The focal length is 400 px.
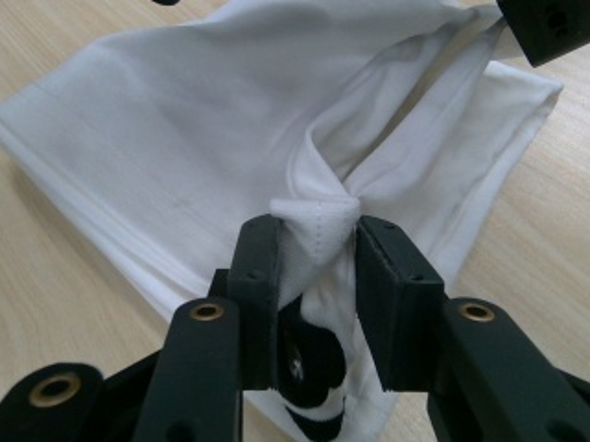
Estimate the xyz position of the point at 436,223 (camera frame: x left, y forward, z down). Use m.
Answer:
(-0.050, 0.145, 0.001)

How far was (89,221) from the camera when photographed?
0.480ft

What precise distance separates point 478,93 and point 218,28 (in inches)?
4.67

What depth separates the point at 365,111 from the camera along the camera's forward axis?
0.17m

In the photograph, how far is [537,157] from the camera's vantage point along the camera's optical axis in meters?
0.17

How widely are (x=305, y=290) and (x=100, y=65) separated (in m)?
0.14

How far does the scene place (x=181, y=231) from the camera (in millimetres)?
143

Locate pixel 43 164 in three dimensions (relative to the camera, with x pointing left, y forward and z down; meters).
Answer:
(0.103, 0.159, -0.023)

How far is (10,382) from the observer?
0.408ft

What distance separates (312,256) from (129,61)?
0.13 metres

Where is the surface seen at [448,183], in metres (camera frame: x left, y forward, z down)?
(-0.060, 0.158, -0.015)

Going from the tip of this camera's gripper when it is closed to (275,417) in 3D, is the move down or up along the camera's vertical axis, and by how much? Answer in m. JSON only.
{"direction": "down", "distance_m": 0.040}

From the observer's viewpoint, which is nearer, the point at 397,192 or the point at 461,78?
the point at 397,192

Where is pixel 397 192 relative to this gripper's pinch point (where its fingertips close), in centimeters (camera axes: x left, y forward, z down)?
(-3.1, 3.0, -1.7)

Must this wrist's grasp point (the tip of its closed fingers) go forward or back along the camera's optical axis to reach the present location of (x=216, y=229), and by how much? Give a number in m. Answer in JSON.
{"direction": "forward", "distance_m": 0.032}

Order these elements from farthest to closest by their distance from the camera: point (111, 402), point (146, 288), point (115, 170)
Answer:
point (115, 170) > point (146, 288) > point (111, 402)

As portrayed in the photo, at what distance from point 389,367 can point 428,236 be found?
0.07 meters

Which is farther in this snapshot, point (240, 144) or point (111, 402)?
point (240, 144)

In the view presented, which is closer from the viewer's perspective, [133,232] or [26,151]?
[133,232]

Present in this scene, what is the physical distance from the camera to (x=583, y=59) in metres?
0.20

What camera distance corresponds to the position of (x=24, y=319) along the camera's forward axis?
0.14m

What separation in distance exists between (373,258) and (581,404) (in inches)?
1.79

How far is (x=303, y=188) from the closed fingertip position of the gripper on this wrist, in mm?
37

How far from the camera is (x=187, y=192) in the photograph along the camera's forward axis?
15.8 centimetres

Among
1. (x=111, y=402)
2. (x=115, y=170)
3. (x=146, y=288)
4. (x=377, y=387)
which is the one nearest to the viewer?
(x=111, y=402)

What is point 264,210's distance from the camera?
5.97 inches

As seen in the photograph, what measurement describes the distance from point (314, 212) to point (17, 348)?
11.0 centimetres
